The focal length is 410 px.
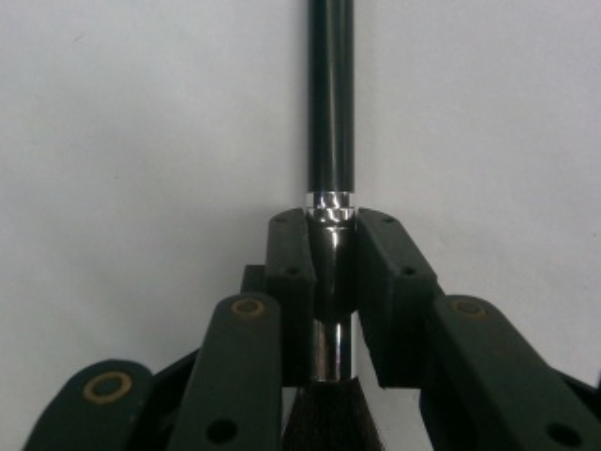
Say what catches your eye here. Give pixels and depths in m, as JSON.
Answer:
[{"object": "brush", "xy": [331, 113], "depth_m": 0.088}]

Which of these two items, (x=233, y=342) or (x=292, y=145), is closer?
(x=233, y=342)

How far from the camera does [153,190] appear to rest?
11.2cm

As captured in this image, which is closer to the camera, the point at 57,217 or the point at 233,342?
the point at 233,342

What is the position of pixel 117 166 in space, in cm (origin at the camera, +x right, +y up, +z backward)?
(-5.1, 1.6, -11.2)

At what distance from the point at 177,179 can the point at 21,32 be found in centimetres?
6.1

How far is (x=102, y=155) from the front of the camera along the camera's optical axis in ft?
0.37

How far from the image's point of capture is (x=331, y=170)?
0.289ft

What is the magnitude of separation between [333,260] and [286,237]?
0.01 m

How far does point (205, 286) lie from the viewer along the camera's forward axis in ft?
0.37

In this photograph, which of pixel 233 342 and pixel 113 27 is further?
pixel 113 27

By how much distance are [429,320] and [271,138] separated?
0.212ft

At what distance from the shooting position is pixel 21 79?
0.11 metres

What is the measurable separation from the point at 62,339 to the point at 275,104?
0.09 metres

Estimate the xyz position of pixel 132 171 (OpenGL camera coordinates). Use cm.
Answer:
(-4.7, 1.5, -11.2)

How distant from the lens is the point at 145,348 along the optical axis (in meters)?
0.11

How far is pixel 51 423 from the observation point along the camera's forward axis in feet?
0.16

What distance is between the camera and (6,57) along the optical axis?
112 mm
